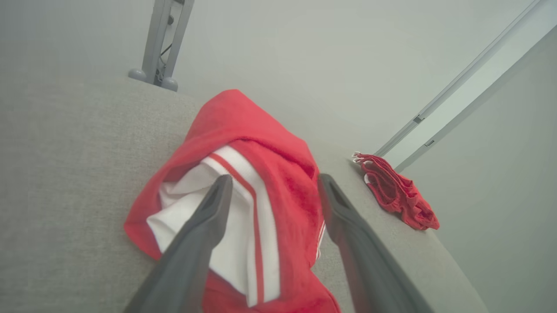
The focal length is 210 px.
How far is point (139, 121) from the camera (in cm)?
21.7
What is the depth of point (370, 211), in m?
0.348
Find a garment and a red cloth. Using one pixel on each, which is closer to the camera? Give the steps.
Garment: pixel (238, 144), depth ≈ 12.3 cm
Red cloth: pixel (397, 194), depth ≈ 36.6 cm
Depths: 12.3 < 36.6
Closer: garment
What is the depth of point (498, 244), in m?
0.674
